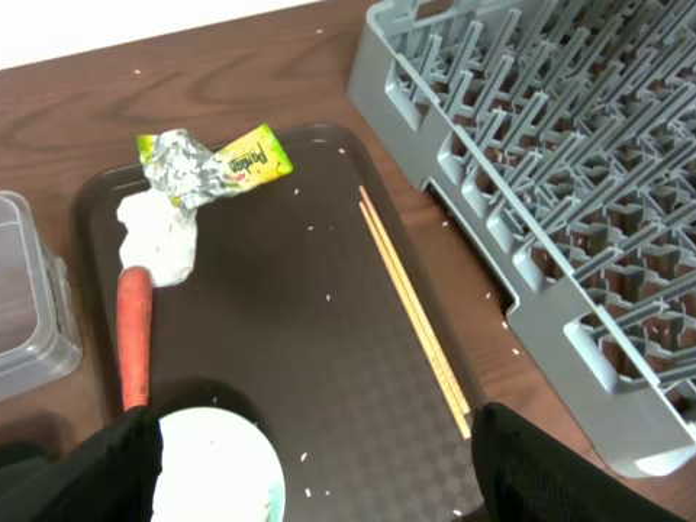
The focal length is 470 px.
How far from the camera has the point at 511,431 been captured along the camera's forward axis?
81 millimetres

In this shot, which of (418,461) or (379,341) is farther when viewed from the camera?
(379,341)

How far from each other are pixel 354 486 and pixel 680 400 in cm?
31.2

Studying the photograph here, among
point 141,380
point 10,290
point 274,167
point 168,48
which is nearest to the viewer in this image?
point 141,380

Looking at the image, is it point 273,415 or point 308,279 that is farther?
point 308,279

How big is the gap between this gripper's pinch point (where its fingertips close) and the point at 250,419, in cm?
31.1

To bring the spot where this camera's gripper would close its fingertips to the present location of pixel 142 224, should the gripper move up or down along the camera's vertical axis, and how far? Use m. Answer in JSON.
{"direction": "up", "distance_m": 0.068}

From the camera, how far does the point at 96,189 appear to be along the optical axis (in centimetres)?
44.3

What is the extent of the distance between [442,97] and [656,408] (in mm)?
372

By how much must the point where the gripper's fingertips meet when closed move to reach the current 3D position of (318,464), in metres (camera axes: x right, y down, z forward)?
(-0.017, 0.129, 0.280)

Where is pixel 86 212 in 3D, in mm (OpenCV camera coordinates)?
(-250, -46, 432)

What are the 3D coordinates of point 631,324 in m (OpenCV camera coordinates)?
(0.258, 0.058, 0.444)

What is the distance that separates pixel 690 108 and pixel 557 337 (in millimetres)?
377

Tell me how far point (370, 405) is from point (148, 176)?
0.943ft

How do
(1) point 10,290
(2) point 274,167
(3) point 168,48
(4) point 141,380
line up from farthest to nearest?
(3) point 168,48, (2) point 274,167, (1) point 10,290, (4) point 141,380

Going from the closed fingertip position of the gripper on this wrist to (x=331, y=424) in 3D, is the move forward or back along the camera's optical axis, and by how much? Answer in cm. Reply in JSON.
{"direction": "forward", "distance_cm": 29.5}

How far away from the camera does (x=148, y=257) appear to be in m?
0.415

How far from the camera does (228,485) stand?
13.71 inches

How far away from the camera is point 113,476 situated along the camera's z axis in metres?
0.071

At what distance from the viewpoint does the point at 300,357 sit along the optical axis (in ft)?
1.343

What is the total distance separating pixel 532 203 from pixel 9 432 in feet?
1.680

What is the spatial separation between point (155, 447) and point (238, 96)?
1.628 ft

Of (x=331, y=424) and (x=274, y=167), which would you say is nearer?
(x=331, y=424)

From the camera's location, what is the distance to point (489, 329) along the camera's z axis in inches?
17.81

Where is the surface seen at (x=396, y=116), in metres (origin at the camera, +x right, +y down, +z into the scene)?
(0.049, -0.147, 0.485)

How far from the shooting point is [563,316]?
0.393m

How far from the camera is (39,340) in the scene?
297 millimetres
